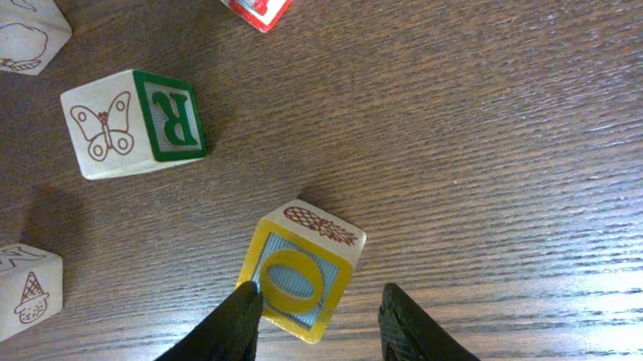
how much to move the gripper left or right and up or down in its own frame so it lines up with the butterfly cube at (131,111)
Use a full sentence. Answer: The sideways and vertical offset from the gripper's axis to the butterfly cube at (131,111) is 59 millimetres left and 48 millimetres up.
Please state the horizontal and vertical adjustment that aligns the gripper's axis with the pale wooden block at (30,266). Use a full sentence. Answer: To line the gripper up with the pale wooden block at (30,266) in its own frame, it should move 130 millimetres left and 25 millimetres down.
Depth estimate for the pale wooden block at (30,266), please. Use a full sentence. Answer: From the lens, the pale wooden block at (30,266) is about 146 millimetres away.
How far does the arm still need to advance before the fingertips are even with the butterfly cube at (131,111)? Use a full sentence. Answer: Measured along the approach axis, the fingertips are short of the butterfly cube at (131,111) by 28 millimetres.
